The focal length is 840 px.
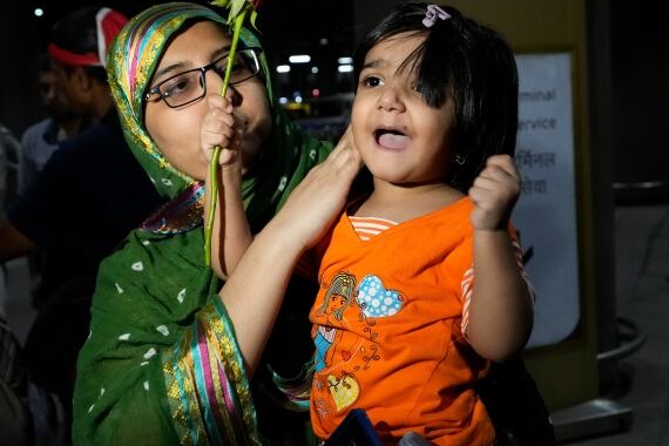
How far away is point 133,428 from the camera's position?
1.16 m

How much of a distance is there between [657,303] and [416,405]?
18.9 ft

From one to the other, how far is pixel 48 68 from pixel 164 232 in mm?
3772

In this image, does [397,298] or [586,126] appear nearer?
[397,298]

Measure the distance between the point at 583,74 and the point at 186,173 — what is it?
285 cm

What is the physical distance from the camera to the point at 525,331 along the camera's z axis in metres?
1.15

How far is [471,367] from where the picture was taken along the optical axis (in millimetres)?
1245

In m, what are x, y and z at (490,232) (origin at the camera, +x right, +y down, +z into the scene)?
(0.20, 0.01, 1.08)

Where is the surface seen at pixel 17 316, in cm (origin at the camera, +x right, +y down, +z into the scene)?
(-267, 78, 718)

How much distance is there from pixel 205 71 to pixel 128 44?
0.55ft

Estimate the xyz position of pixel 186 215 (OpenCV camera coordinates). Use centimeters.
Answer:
(-23, -1, 134)

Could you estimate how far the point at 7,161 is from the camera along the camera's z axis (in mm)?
4433

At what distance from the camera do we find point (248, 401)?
3.87 ft

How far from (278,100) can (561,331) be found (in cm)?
279

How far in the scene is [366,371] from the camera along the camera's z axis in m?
1.21

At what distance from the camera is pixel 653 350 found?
5317 mm

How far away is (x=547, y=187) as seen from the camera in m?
3.80

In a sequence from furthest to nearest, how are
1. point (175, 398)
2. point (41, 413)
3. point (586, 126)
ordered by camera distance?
point (586, 126) > point (41, 413) > point (175, 398)

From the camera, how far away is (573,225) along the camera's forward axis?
387 centimetres

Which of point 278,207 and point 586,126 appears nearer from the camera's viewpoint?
point 278,207

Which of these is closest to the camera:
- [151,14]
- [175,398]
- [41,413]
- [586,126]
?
[175,398]

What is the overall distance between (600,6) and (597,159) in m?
0.75
